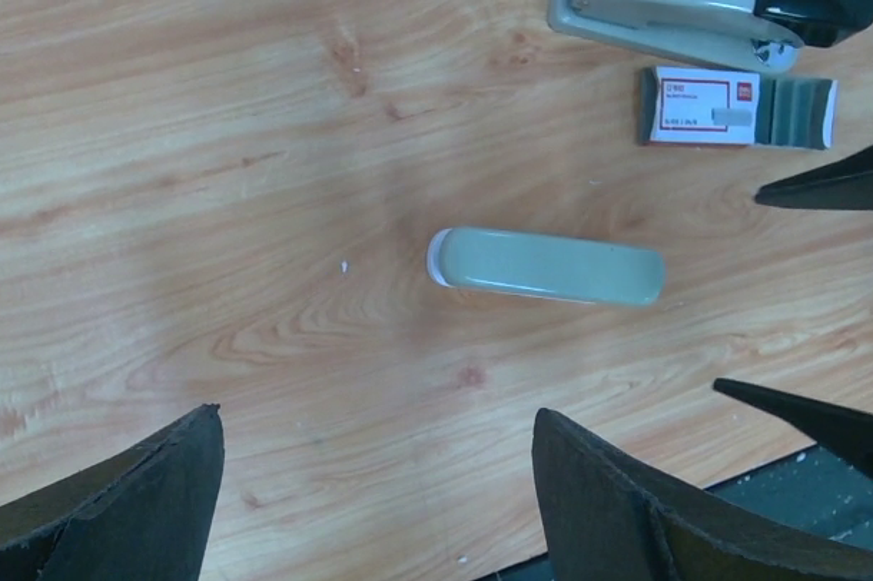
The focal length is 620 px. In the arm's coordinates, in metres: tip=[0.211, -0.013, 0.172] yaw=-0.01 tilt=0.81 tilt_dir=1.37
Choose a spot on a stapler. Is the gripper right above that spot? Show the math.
Stapler: pixel (739, 35)
Where the gripper would land: (308, 351)
Gap right in the picture ≈ 0.220 m
Gap up in the picture ≈ 0.167 m
Picture right, in the arm's axes = (cos(yaw), sin(yaw)) = (cos(-0.01), sin(-0.01)) = (1.000, -0.010)
Picture up, in the arm's axes = (-sin(yaw), cos(yaw)) = (0.010, 1.000)
Move = gap right * picture right + gap up * picture up = 0.220 * (1.000, -0.010) + 0.167 * (0.010, 1.000) = (0.222, 0.165) m
Goal = tip + move = (0.211, -0.013) + (0.222, 0.165) = (0.433, 0.152) m
Distance to move = sqrt(0.222^2 + 0.165^2) = 0.277 m
Lined up (within 0.02 m)? 0.277 >= 0.02, so no
